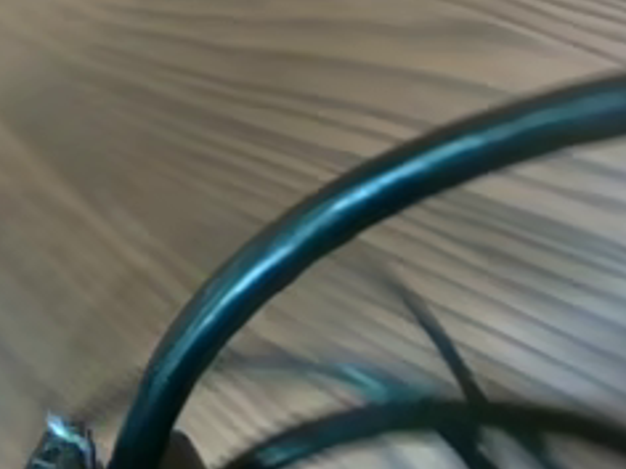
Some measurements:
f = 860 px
estimated depth of the spot at pixel column 43, row 70: 14.5 inches
the spot at pixel column 309, row 112 z-depth: 12.1 inches
the spot at pixel column 41, row 49 distance from the spot at pixel column 43, row 70: 0.5 inches
the spot at pixel column 110, row 46 camera depth: 13.9 inches
